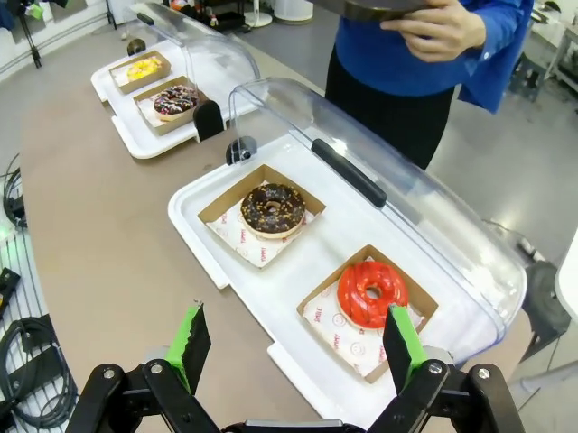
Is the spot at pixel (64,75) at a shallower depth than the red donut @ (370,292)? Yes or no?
no
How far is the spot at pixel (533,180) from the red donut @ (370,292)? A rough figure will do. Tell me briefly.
2.19 m
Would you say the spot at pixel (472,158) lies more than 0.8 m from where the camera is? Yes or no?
yes
